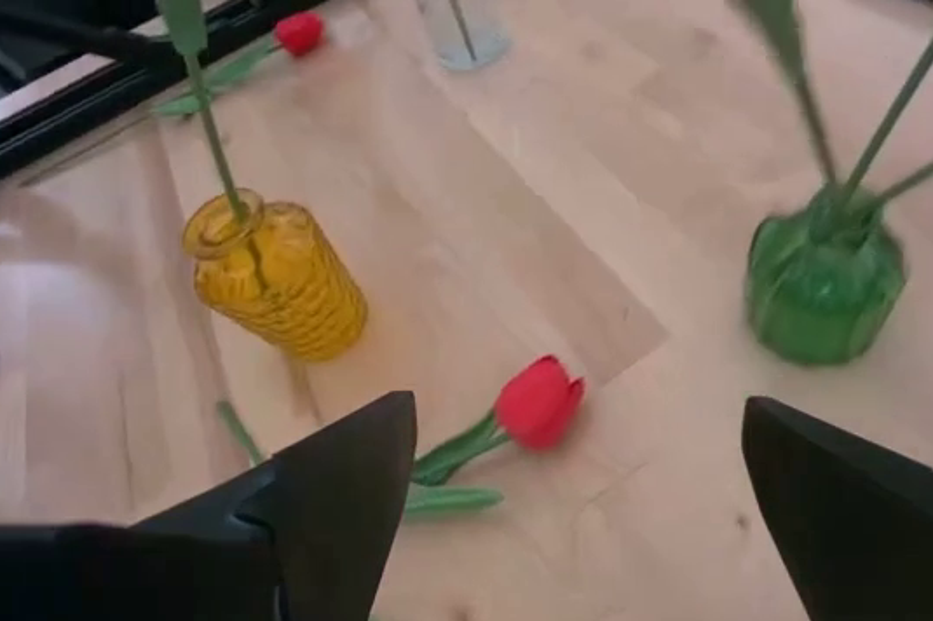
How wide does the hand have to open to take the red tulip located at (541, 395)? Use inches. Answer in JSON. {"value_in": 1.4}
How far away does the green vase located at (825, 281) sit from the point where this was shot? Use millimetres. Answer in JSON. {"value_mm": 241}
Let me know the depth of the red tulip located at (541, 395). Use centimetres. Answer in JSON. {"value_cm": 27.0}
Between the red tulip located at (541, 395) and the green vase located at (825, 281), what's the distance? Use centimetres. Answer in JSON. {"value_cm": 13.6}
